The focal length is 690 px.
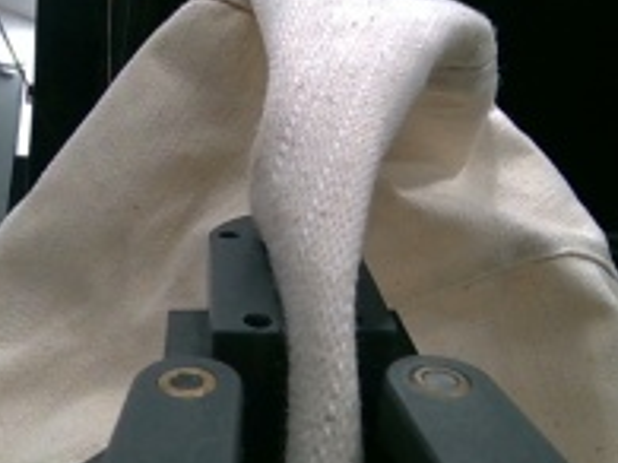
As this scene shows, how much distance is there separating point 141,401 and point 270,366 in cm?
2.1

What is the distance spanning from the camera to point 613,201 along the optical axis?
1127mm

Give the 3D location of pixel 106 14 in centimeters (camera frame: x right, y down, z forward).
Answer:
(-46.9, -50.2, 153.8)

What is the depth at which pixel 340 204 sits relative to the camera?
9.3cm

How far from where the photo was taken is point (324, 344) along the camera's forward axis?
85 millimetres

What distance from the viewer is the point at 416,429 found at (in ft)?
0.221

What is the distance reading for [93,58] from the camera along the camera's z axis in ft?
5.089

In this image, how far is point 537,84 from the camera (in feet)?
3.912

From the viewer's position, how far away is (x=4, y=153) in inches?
205.79

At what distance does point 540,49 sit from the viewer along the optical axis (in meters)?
1.192

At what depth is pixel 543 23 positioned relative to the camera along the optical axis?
46.91 inches

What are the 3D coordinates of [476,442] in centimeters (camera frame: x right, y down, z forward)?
(1.5, 1.9, 6.5)

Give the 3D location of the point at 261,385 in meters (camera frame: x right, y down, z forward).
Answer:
(-0.006, 0.019, 0.085)
